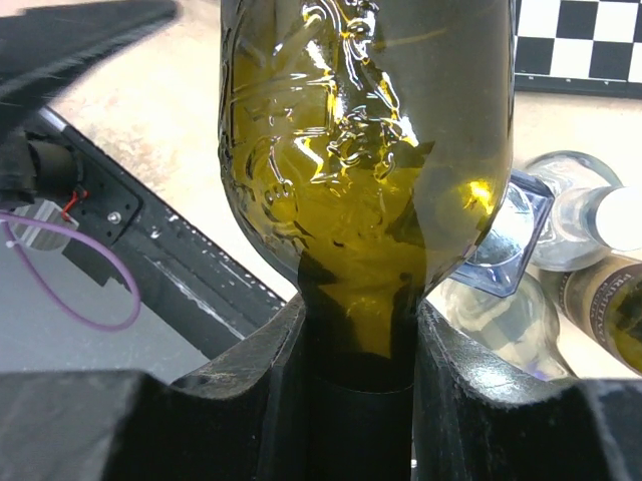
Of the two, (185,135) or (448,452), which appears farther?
(185,135)

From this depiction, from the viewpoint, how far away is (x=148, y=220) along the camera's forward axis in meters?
0.530

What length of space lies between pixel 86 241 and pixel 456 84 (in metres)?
0.542

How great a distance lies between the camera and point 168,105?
51.6cm

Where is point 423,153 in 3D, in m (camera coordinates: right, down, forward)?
(0.022, -0.019, 0.092)

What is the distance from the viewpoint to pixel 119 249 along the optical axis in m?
0.538

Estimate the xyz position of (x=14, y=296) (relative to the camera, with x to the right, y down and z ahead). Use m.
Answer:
(-0.377, 0.069, 0.575)

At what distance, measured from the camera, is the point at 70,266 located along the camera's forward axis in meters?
0.553

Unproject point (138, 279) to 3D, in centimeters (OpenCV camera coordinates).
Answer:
(-21.2, 4.6, 53.5)

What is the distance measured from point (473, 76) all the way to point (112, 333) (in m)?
0.557

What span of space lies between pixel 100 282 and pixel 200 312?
0.423 feet

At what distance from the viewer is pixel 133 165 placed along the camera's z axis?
0.532 meters

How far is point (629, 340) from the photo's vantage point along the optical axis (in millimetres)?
258

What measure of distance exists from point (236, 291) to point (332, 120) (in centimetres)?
44.1

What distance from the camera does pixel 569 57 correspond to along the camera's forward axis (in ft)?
1.304

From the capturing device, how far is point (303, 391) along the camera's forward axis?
10.3 cm

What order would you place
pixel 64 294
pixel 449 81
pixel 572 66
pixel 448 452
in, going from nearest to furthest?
pixel 448 452 → pixel 449 81 → pixel 572 66 → pixel 64 294

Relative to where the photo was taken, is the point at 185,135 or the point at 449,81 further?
the point at 185,135

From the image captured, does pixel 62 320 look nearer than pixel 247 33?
No

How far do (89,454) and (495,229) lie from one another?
0.148 meters

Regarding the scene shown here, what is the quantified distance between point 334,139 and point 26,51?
0.453 ft

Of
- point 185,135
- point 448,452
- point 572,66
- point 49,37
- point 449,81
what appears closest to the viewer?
point 448,452

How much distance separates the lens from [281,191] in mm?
98
